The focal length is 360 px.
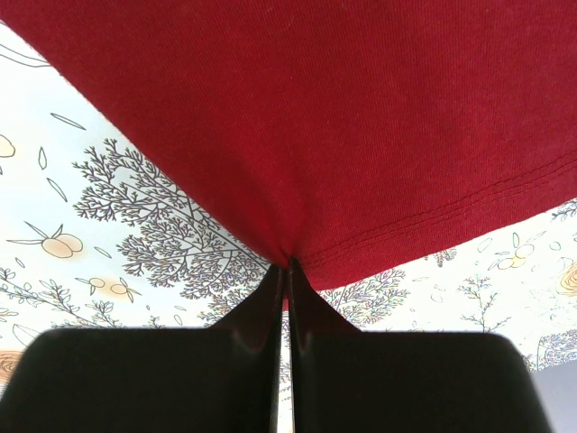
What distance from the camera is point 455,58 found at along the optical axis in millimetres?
99

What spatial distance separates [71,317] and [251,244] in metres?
0.095

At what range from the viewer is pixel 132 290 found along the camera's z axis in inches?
5.98

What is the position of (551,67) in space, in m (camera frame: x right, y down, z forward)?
(0.078, -0.045, 0.104)

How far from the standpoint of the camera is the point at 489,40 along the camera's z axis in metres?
0.097

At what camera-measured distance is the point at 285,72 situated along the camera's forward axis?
0.319 ft

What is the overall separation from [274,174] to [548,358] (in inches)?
9.84

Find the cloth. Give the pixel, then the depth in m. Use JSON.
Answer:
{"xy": [315, 118], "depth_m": 0.107}

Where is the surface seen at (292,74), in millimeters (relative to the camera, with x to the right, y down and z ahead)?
(1, -40, 98)

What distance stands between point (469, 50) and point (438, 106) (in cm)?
1.7

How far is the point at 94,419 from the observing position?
2.9 centimetres

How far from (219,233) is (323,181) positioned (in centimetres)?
4.4

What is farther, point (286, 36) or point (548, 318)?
point (548, 318)

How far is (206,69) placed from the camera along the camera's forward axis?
9.4 cm

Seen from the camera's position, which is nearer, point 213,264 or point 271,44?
point 271,44

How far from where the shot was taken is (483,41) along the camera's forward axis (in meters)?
0.097

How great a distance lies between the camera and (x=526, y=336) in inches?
8.55

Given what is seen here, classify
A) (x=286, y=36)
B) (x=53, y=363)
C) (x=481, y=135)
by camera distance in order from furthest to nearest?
(x=481, y=135) → (x=286, y=36) → (x=53, y=363)
